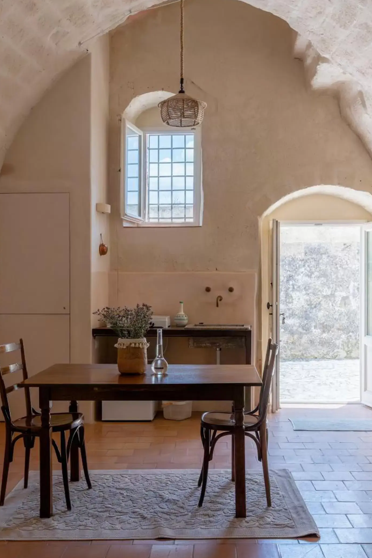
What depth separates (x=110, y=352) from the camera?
6277mm

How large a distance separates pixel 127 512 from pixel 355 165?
466cm

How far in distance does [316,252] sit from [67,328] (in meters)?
6.50

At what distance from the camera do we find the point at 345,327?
10996 millimetres

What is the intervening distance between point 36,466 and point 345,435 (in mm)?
2804

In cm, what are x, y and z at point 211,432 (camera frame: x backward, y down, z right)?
(-483, 130, 22)

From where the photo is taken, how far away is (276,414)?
6.34 meters

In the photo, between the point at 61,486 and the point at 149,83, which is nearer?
the point at 61,486

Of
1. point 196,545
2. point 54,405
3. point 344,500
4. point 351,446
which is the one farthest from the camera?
point 54,405

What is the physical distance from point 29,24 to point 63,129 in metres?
1.14

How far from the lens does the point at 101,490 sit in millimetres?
3903

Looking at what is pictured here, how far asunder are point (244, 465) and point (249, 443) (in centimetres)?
185

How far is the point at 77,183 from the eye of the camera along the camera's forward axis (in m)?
5.99

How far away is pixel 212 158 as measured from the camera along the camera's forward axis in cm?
669

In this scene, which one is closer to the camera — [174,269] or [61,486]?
[61,486]

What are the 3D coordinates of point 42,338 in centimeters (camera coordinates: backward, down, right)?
(-594, 61, -145)

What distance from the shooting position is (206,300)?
259 inches

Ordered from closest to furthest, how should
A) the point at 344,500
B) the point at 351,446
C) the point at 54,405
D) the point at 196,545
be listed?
the point at 196,545
the point at 344,500
the point at 351,446
the point at 54,405

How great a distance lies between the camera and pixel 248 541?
10.1ft

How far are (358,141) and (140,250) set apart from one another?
108 inches

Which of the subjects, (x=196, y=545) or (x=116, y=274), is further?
(x=116, y=274)

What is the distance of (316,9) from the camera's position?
508 centimetres

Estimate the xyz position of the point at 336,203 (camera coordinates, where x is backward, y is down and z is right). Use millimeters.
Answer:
(-7162, -923, 1850)
